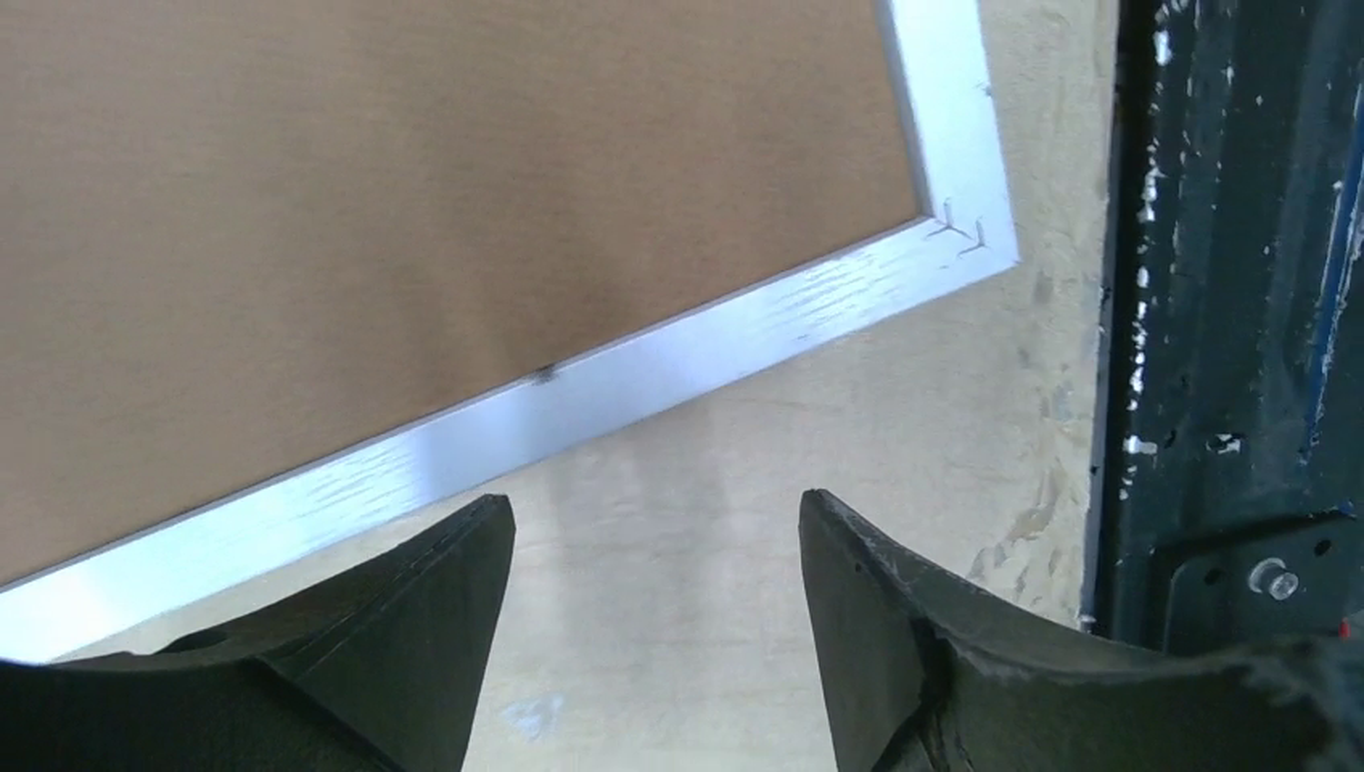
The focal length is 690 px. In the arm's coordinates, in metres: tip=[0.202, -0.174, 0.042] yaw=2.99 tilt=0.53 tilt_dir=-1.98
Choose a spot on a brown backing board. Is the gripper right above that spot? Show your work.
Brown backing board: pixel (357, 201)
Spot straight below the gripper: (643, 450)
Offset right in the image: about -0.060 m
Offset up in the image: about 0.063 m
Image right, in the arm's axes = (cos(yaw), sin(yaw)) = (cos(2.99), sin(2.99)) = (-0.989, 0.151)
Image up, in the arm's axes = (-sin(yaw), cos(yaw)) = (-0.151, -0.989)
Move = offset right * image right + offset up * image up = -0.060 * (-0.989, 0.151) + 0.063 * (-0.151, -0.989) = (0.050, -0.071) m
New position = tip + move = (0.202, -0.174) + (0.050, -0.071) = (0.252, -0.245) m
Distance to move = sqrt(0.050^2 + (-0.071)^2) = 0.087 m
Lined up (within 0.02 m)? 0.087 >= 0.02, so no
